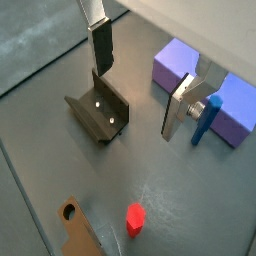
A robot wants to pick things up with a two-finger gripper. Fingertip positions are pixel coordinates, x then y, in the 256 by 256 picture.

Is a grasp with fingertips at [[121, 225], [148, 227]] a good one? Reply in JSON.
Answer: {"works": true}

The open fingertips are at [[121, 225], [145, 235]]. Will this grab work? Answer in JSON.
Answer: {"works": true}

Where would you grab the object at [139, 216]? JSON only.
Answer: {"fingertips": [[119, 215], [150, 229]]}

